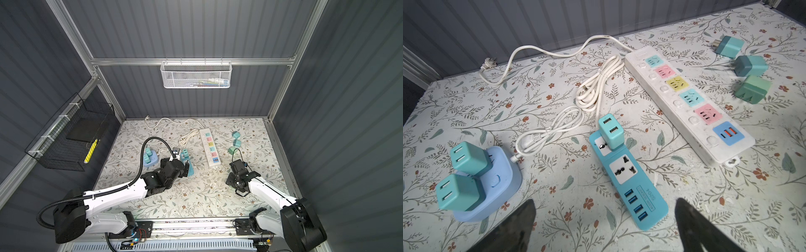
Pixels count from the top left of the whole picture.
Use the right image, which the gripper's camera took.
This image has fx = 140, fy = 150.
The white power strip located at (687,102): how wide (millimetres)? 85
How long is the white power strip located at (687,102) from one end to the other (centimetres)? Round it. 31
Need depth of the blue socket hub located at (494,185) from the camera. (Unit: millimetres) 232
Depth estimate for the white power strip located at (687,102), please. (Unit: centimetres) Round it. 27
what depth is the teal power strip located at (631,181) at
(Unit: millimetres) 213
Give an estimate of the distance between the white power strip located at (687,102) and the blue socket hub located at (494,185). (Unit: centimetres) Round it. 37
